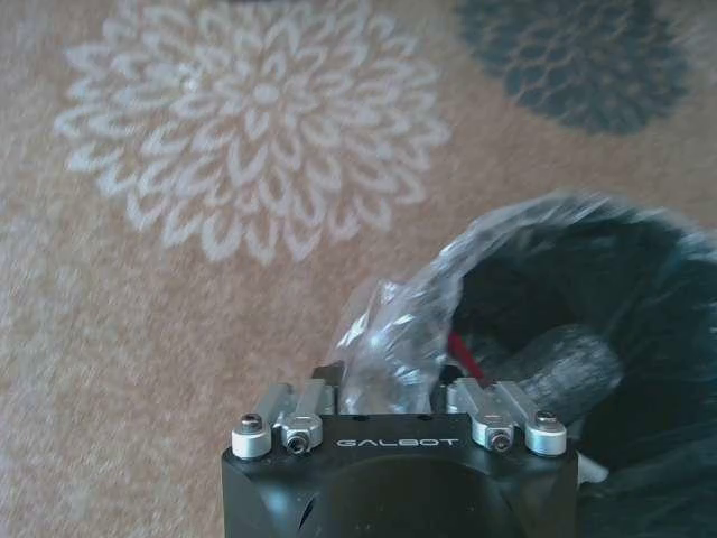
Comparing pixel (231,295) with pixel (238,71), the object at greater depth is pixel (238,71).
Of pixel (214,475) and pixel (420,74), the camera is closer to pixel (214,475).
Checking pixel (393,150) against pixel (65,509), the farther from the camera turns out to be pixel (393,150).
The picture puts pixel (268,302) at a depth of 17.3 inches.
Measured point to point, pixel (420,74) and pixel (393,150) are 5.1 inches apart.
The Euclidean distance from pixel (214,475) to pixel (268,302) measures 6.4 inches.
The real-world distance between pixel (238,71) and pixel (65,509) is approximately 18.8 inches.
